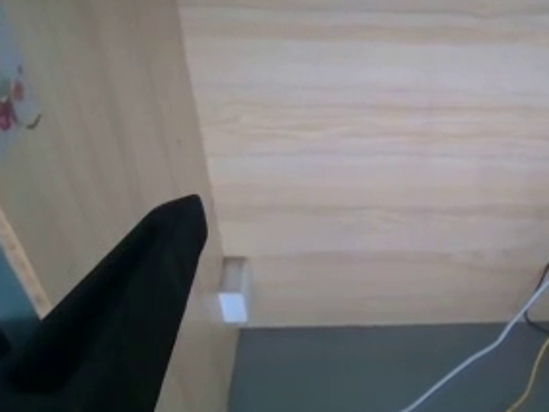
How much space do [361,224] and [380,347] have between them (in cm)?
29.3

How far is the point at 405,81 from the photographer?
0.896 m

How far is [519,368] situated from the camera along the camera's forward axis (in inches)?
45.98

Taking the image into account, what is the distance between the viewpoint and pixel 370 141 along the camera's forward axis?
0.967 meters

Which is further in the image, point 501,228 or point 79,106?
point 501,228

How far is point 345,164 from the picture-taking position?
99.9 centimetres

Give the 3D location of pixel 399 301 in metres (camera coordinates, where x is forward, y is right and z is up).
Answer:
(1.217, 0.240, -0.185)

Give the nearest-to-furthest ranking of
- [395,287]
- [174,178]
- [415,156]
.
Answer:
[174,178]
[415,156]
[395,287]

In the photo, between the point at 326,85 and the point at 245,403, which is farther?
the point at 245,403

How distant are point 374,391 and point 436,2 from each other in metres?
0.702

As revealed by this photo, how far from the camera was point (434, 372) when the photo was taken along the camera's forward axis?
1185 millimetres

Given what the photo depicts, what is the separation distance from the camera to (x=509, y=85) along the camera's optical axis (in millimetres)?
888

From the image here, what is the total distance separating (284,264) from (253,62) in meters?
0.398

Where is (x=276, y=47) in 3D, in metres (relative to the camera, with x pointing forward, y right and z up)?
(0.877, 0.007, 0.204)

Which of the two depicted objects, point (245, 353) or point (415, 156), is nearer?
point (415, 156)

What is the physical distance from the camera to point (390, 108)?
3.043 feet

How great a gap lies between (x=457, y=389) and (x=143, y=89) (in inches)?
31.10

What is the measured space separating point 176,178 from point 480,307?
677 millimetres

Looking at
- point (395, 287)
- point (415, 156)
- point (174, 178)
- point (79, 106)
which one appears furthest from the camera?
point (395, 287)

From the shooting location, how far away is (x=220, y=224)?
110.3 cm

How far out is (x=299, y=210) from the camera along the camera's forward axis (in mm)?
1068

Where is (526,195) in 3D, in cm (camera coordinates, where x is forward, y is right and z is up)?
(102.2, 41.5, 1.7)

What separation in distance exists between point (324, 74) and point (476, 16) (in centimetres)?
21.6
